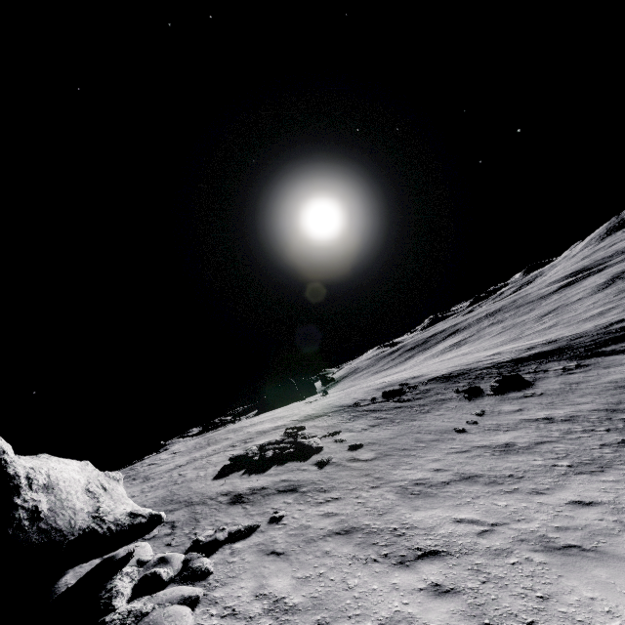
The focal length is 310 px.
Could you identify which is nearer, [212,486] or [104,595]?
[104,595]

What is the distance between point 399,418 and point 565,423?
8331 mm

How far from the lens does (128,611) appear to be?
591 cm

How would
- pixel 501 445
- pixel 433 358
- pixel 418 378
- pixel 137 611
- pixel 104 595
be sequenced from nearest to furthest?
pixel 137 611
pixel 104 595
pixel 501 445
pixel 418 378
pixel 433 358

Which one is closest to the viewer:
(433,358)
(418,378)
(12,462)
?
(12,462)

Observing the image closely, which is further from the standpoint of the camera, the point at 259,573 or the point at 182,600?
the point at 259,573

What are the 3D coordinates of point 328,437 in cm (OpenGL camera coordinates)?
(92, -714, -1778)

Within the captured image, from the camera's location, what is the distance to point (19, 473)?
7.08 m

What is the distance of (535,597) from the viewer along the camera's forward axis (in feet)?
15.5

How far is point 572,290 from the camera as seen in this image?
6088 centimetres

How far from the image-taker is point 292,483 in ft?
39.7

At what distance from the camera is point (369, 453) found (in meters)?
13.9

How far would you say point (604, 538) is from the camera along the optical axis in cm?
566

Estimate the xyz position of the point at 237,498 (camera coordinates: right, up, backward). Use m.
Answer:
(-2.78, -6.92, -11.62)

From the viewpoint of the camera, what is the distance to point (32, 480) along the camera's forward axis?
7.20m

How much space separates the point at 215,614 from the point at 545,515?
7.02 meters

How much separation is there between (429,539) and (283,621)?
3372 mm

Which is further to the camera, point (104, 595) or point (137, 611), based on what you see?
point (104, 595)

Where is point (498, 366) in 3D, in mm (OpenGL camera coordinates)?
(15999, -4661, -26875)

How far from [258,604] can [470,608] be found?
3.70 meters

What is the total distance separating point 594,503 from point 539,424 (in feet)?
23.8

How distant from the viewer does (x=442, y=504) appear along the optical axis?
8203 mm

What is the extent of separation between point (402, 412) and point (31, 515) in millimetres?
18161
